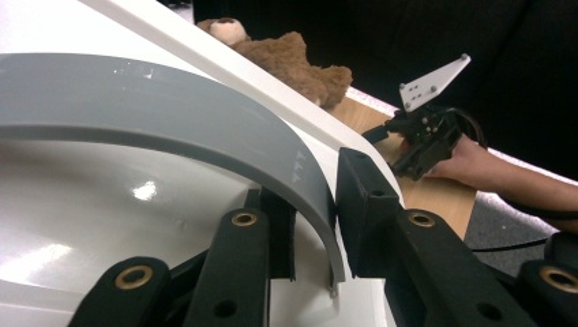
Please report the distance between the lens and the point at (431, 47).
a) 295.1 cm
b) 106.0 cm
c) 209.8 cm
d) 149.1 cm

b

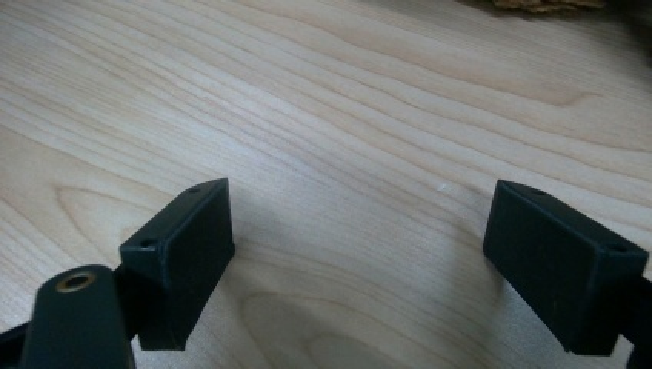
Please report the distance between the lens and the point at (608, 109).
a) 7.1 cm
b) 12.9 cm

b

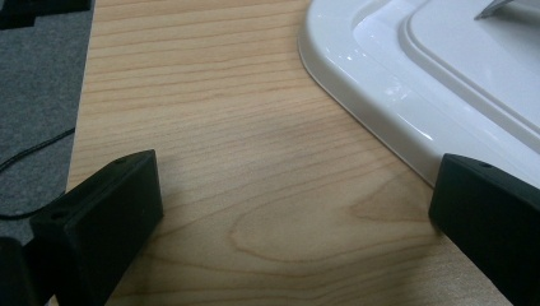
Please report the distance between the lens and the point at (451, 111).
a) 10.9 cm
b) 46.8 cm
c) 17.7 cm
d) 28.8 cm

a

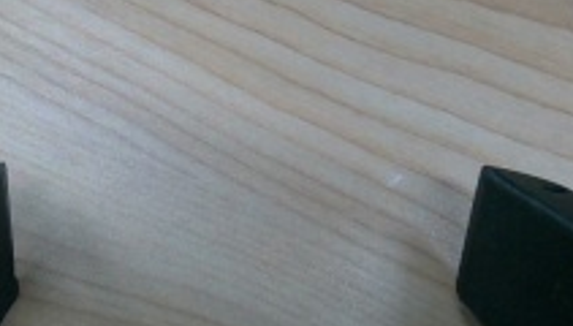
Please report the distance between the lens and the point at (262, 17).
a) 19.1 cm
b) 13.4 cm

b

